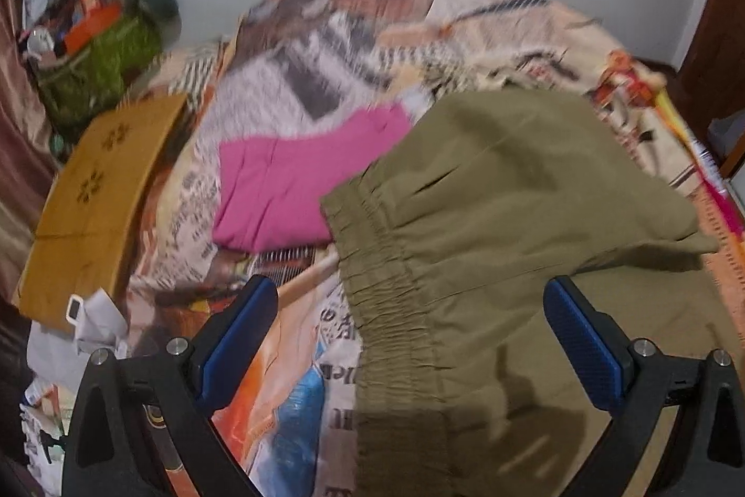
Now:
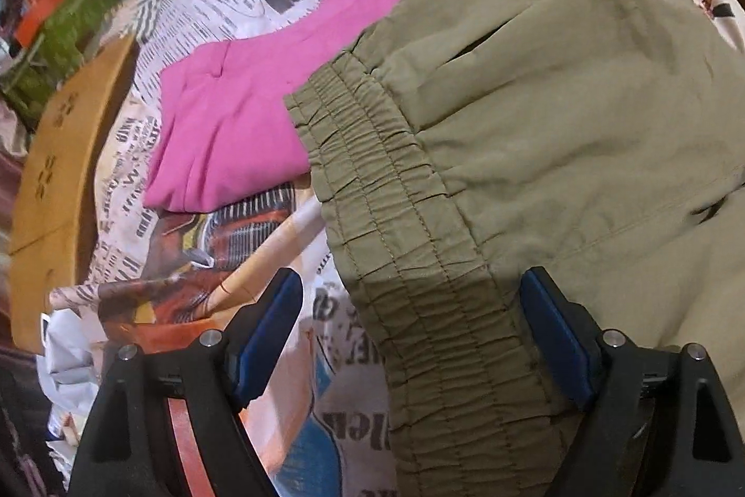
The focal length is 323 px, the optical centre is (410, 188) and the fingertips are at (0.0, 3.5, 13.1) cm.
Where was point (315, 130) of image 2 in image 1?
[338, 221]
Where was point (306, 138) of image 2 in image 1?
[332, 225]
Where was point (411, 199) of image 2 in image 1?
[385, 260]
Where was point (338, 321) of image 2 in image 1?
[335, 322]
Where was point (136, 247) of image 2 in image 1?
[200, 264]
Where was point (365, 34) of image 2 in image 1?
[371, 166]
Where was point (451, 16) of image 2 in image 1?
[421, 163]
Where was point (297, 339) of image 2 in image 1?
[307, 331]
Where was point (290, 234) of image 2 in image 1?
[312, 274]
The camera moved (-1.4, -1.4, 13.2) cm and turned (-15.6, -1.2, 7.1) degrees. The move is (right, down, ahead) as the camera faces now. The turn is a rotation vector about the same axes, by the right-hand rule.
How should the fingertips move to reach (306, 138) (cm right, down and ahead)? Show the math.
Match in image 1: (332, 225)
Lens distortion: small
With the camera's turn undone = (332, 225) rotated by (15.6, 1.2, -7.1) degrees = (339, 146)
Parallax in x = 339 − 306 = 33 px
Pixels from centre = 339 − 410 = -71 px
Depth = (focal length × move right − pixels from centre × move ahead) / parallax = (323 × (-1.4) − (-71) × 13.2) / 33 = (-452.2 − (-937.2)) / 33 = 485 / 33 = 14.7 cm
Right of the camera ≈ -5.0 cm
Down from the camera ≈ -2.4 cm
From the fingertips = (right, down, depth) − fingertips = (-5.0, -2.4, 14.7) − (0.0, 3.5, 13.1) = (-5.0, -5.9, 1.6) cm
Between the fingers? no
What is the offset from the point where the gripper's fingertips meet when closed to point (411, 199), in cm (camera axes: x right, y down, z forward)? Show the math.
Match in image 1: (385, 260)
Lens distortion: too large to triangulate
Depth ≈ 11.7 cm
Right of the camera = (x − centre x) × depth / focal length = (411 − 410) × 11.7 / 323 = 0.0 cm
Down from the camera = (y − centre y) × depth / focal length = (199 − 188) × 11.7 / 323 = 0.4 cm
From the fingertips = (right, down, depth) − fingertips = (0.0, 0.4, 11.7) − (0.0, 3.5, 13.1) = (0.0, -3.1, -1.4) cm
Between the fingers? no
